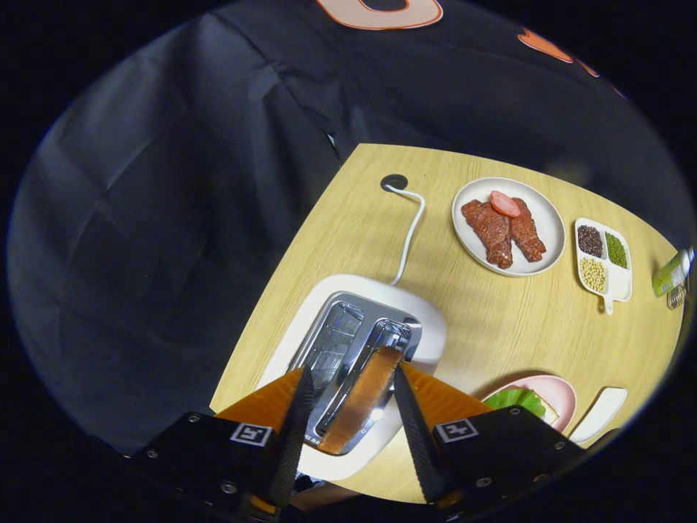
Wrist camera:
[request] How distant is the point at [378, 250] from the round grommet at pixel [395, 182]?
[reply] ~18.5 cm
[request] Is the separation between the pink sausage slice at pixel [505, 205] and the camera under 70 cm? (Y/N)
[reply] Y
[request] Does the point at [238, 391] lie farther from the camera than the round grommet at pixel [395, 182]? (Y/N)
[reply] N
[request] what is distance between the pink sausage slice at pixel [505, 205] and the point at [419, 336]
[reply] ~31.5 cm
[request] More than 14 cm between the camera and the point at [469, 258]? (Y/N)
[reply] Y
